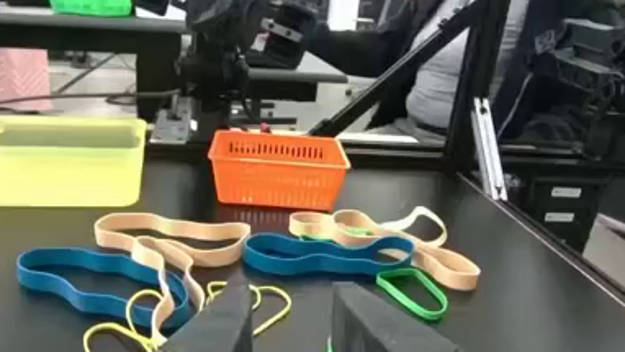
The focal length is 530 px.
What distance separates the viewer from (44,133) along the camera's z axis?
61.0 centimetres

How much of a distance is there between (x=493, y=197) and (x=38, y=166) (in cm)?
54.9

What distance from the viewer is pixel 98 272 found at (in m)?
0.421

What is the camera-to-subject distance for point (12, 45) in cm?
99.1

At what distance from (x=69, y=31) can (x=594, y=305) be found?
0.966 m

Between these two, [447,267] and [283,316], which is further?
[447,267]

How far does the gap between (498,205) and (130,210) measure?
1.459 feet

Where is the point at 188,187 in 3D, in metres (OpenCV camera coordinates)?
(-0.147, 0.014, 0.619)

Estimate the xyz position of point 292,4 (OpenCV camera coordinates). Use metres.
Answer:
(-0.024, -0.183, 0.581)

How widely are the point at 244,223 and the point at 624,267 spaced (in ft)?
9.314

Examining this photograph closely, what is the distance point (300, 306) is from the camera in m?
0.414

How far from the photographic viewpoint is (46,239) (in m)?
0.461

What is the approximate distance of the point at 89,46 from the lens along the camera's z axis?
3.348 feet

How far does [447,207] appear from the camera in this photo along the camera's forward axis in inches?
26.01

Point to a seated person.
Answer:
(439, 67)

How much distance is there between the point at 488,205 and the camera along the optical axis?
26.94 inches

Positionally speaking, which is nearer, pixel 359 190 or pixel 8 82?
pixel 359 190

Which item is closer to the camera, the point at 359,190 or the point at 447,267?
the point at 447,267
